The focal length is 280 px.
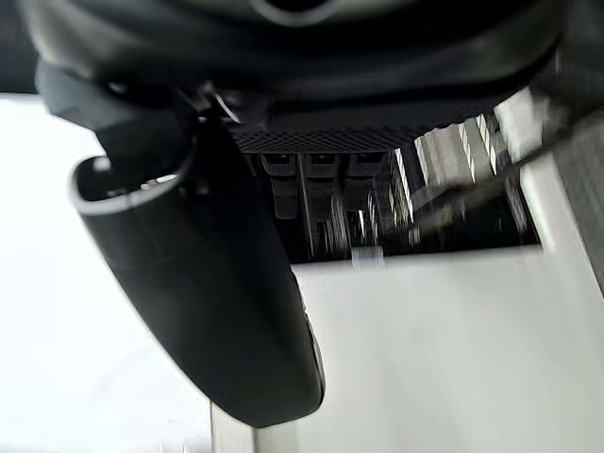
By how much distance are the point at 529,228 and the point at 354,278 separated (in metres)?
0.39

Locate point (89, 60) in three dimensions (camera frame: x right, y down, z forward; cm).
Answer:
(-3.2, -2.5, 4.1)

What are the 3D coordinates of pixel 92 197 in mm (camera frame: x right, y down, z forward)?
(-35, -5, 46)

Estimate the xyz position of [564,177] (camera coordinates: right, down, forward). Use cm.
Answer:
(57.2, -11.8, 62.8)

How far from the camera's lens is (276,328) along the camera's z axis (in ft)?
0.20

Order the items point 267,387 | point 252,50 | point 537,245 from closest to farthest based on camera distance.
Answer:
point 252,50 → point 267,387 → point 537,245

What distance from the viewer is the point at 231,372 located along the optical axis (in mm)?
63

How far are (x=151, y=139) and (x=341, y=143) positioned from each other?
0.05 metres

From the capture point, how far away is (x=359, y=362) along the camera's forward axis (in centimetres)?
38.2

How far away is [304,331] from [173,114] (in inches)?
2.20

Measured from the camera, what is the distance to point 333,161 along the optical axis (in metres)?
0.12

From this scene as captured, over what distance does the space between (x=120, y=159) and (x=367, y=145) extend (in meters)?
0.06

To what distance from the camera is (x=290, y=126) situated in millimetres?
61

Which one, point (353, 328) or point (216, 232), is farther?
point (353, 328)

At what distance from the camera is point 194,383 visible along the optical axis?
0.06 metres

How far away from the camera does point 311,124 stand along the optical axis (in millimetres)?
59

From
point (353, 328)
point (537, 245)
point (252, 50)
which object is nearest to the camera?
point (252, 50)

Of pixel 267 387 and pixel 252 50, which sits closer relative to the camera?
pixel 252 50

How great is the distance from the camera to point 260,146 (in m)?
0.09

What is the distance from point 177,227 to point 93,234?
13 millimetres

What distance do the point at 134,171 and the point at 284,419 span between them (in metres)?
0.07

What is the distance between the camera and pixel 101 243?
0.04 metres

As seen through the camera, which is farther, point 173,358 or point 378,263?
point 378,263
